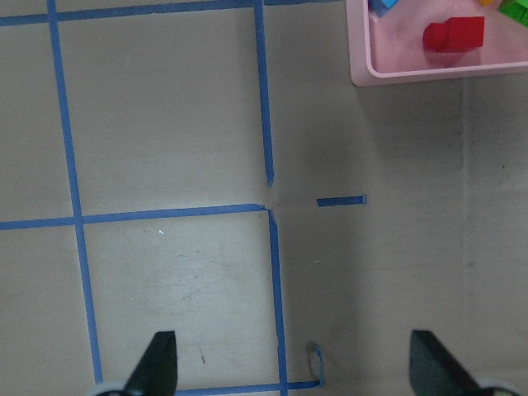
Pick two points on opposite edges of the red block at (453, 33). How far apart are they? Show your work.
True size ~ 3.6 cm
Endpoints: (453, 17), (453, 51)
Size in the image = 51 - 17 = 34 px
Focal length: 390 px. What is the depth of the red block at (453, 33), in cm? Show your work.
Distance = focal length * true size / size in the image = 390 * 3.6 / 34 = 41.3 cm
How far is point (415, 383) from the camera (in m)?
0.133
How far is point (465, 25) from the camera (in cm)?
42.9
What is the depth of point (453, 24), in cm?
42.9
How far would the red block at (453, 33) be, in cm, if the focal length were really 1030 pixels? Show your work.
Distance = focal length * true size / size in the image = 1030 * 3.6 / 34 = 109.1 cm
